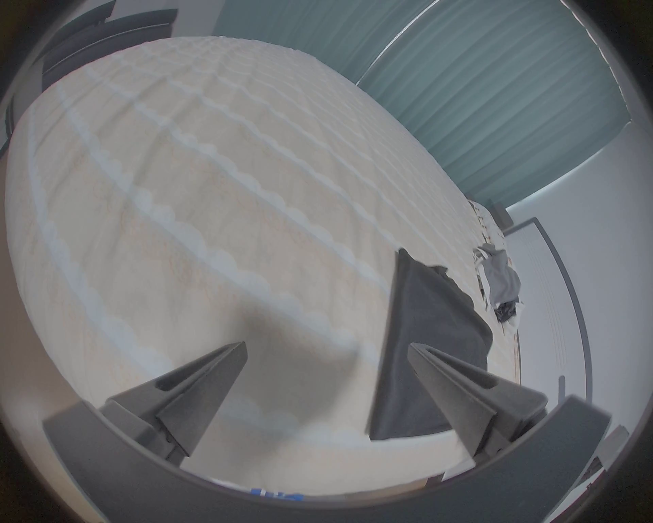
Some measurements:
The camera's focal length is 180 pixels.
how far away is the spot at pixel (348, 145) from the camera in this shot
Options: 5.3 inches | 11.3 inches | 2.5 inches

11.3 inches

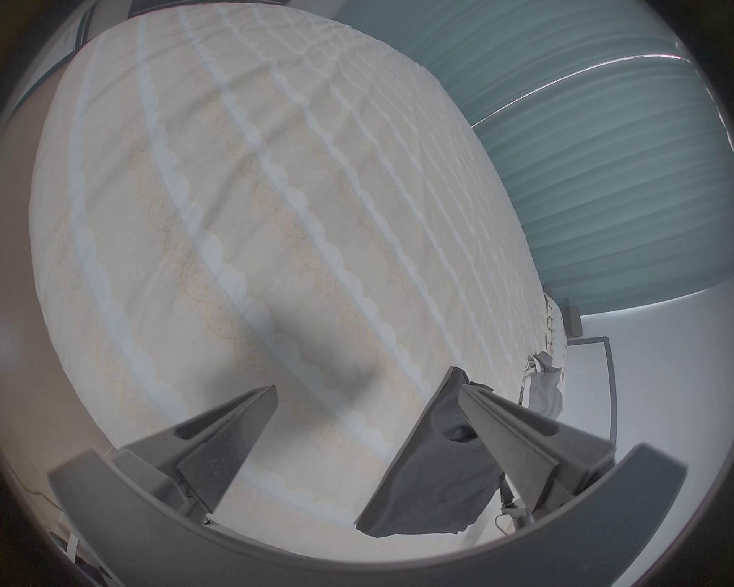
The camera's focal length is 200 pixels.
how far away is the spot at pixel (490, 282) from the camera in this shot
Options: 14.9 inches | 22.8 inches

14.9 inches

